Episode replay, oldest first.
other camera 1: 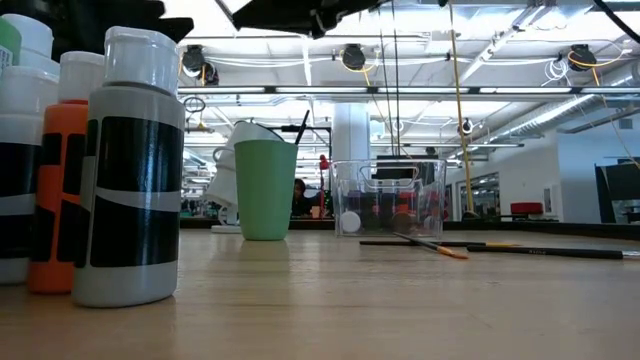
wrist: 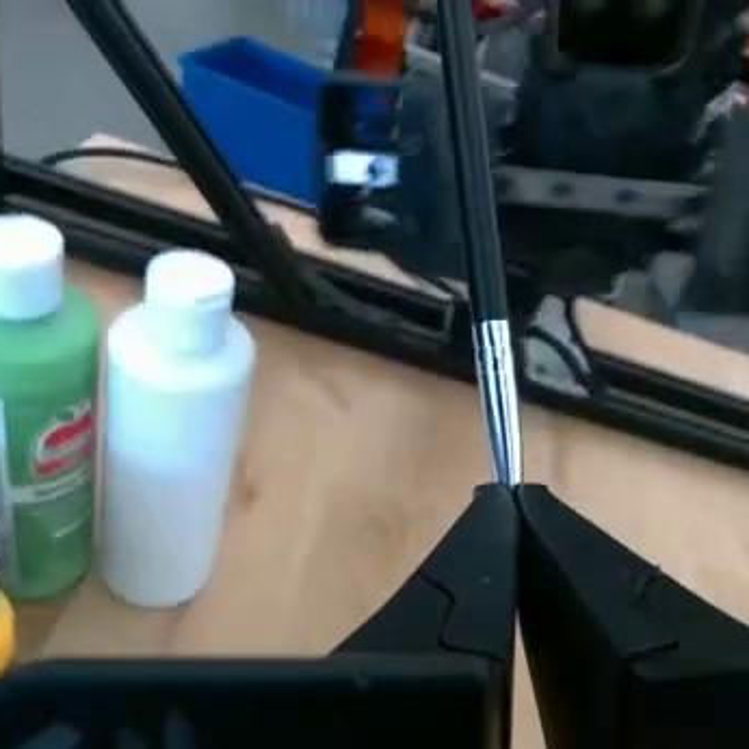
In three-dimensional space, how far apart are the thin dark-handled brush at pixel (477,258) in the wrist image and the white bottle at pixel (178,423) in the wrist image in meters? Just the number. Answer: 0.158
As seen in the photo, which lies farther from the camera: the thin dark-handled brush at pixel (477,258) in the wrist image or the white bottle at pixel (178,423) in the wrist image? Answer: white bottle
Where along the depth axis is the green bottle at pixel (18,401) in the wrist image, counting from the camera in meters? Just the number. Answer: 0.223
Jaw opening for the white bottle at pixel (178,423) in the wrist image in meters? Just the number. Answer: 0.048
